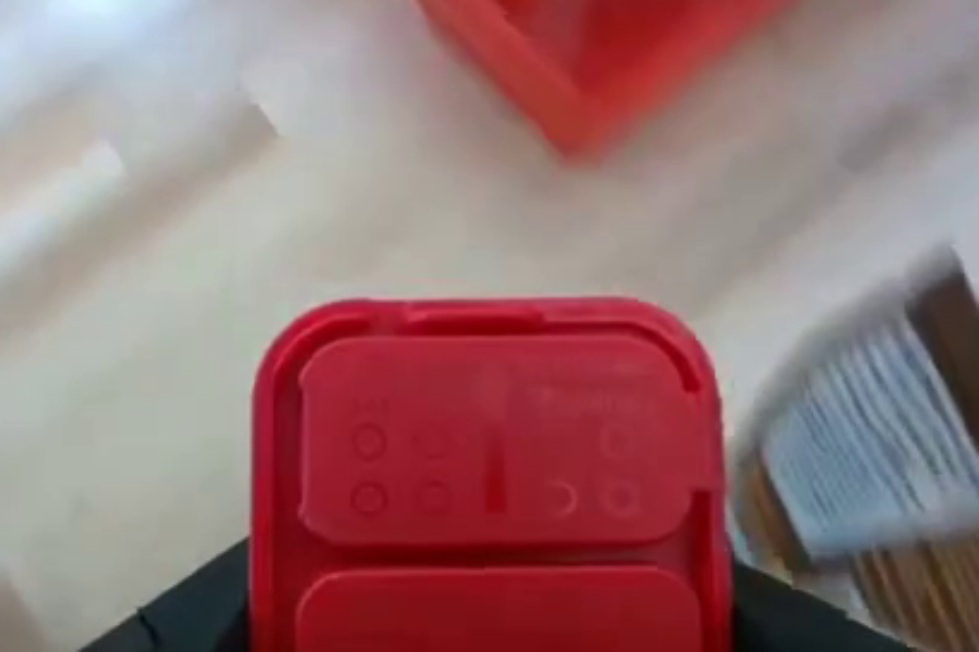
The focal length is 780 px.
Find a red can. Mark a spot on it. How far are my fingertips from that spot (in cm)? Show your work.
Where the fingertips would meet: pixel (468, 551), depth: about 11.0 cm
Red can: pixel (490, 564), depth: about 7.5 cm
Ahead = object depth - fingertip depth = 7.5 - 11.0 = -3.5 cm
Right of the fingertips: about -0.1 cm
Down from the fingertips: about -0.5 cm
Distance = sqrt(ahead^2 + right^2 + down^2) = sqrt((-3.5)^2 + (-0.1)^2 + (-0.5)^2) = 3.5 cm
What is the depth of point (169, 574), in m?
0.26
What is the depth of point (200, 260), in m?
0.27
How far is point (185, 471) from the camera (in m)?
0.26
